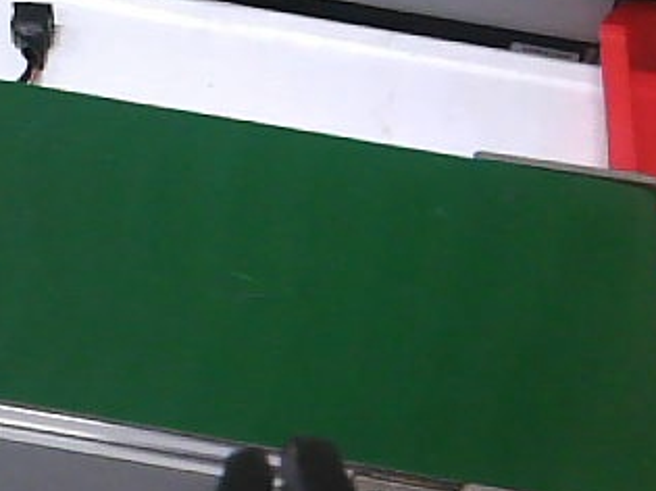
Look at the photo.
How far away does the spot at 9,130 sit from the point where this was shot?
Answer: about 396 mm
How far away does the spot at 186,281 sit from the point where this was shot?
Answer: about 359 mm
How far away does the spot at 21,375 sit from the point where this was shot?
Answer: about 326 mm
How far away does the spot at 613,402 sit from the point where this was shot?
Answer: about 346 mm
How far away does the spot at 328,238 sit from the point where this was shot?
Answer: about 380 mm
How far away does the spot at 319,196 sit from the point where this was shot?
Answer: about 393 mm
